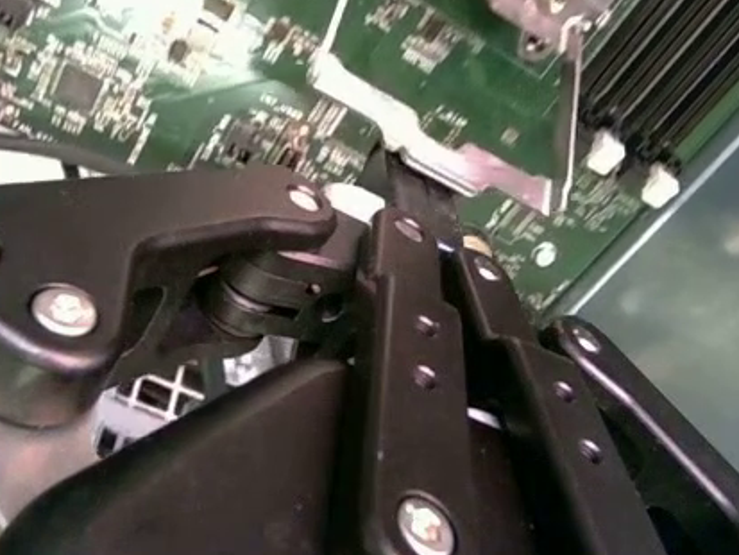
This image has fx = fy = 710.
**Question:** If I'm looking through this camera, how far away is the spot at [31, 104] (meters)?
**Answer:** 0.191 meters

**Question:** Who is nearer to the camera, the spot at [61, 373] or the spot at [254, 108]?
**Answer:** the spot at [61, 373]

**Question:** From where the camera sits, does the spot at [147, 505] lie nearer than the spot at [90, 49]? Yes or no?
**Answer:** yes

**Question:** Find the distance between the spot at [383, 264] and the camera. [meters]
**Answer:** 0.106 meters

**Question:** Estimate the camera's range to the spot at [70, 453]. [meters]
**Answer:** 0.070 meters

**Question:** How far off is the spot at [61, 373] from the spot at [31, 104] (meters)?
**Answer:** 0.153 meters

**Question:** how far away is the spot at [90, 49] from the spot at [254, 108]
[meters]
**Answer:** 0.046 meters

